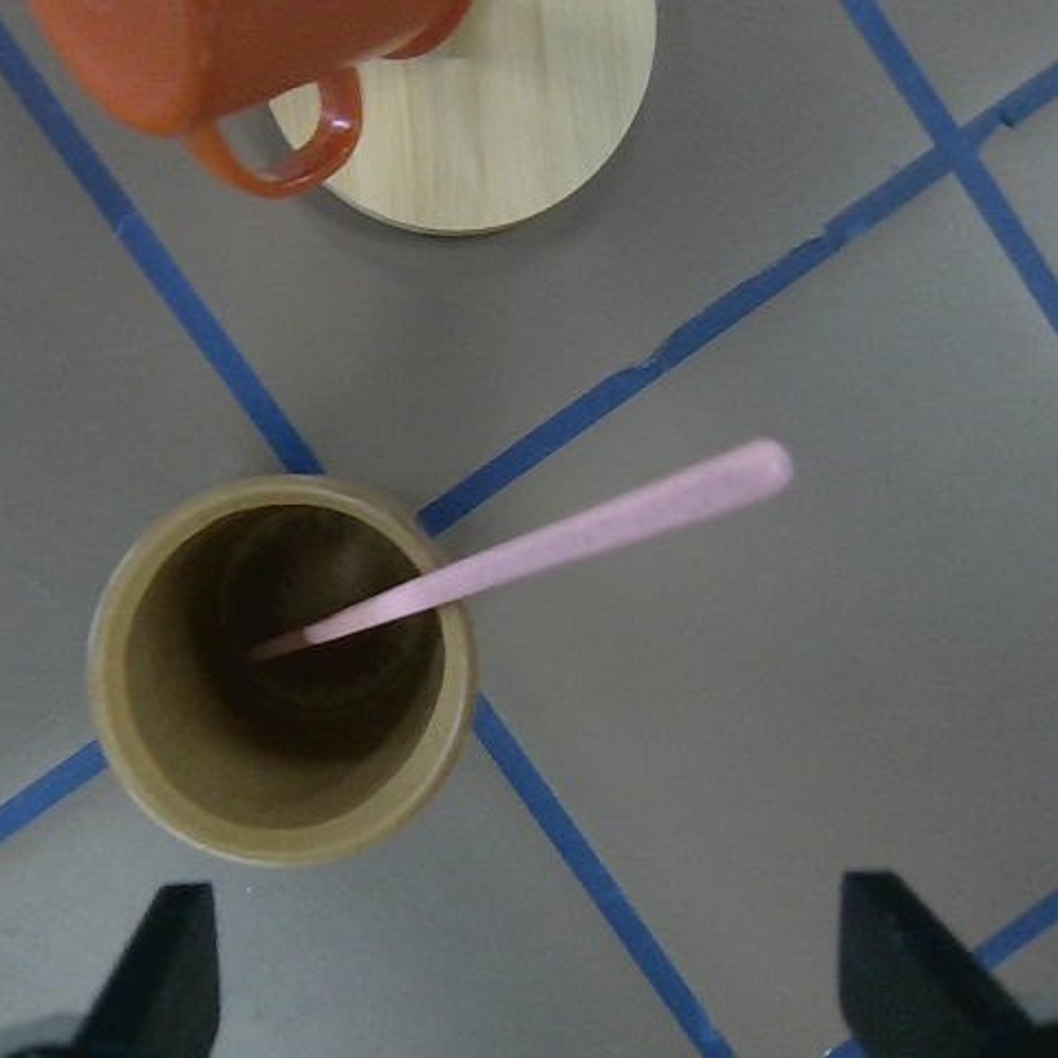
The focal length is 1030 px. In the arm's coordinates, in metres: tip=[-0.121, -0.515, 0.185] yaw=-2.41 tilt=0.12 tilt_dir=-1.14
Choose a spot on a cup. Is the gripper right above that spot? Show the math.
Cup: pixel (199, 748)
Going straight down, the gripper lands at: (464, 700)
Error right in the picture ≈ -0.069 m
Error up in the picture ≈ 0.005 m, after correcting for the viewing angle (in raw pixels, the point is below the landing spot)
Picture right, in the arm's axes = (cos(yaw), sin(yaw)) = (cos(-2.41), sin(-2.41)) = (-0.744, -0.668)
Picture up, in the arm's axes = (-sin(yaw), cos(yaw)) = (0.668, -0.744)
Move = error right × picture right + error up × picture up = -0.069 × (-0.744, -0.668) + 0.005 × (0.668, -0.744) = (0.055, 0.042) m
Target = tip + move = (-0.121, -0.515) + (0.055, 0.042) = (-0.066, -0.473) m
Distance to move = √(0.055² + 0.042²) = 0.069 m
Lined up (within 0.02 m)? 0.069 ≥ 0.02, so no
